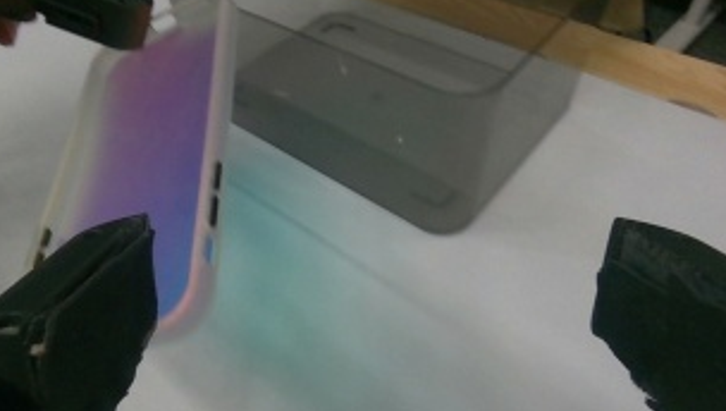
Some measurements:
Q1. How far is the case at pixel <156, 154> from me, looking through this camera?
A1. About 17.8 cm.

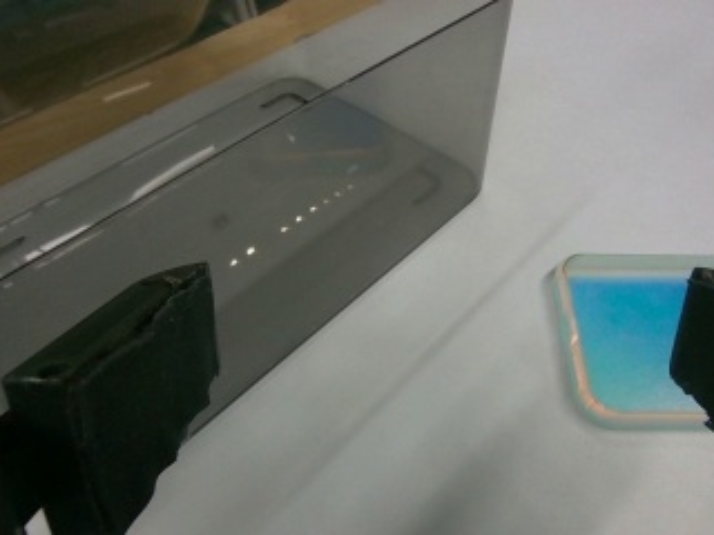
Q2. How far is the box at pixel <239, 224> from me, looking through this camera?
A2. About 13.7 cm.

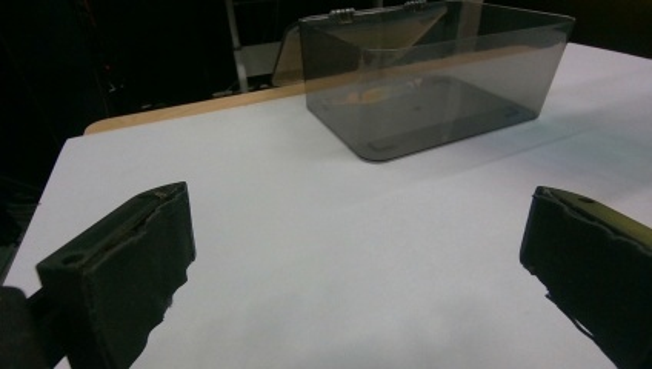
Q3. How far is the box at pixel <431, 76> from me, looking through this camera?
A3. About 27.3 cm.

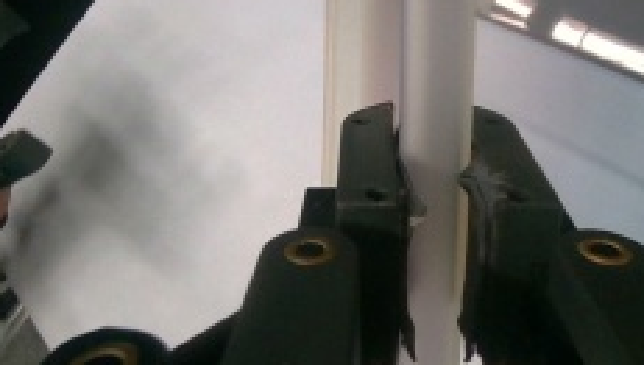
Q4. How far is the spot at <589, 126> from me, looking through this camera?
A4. About 26.1 cm.

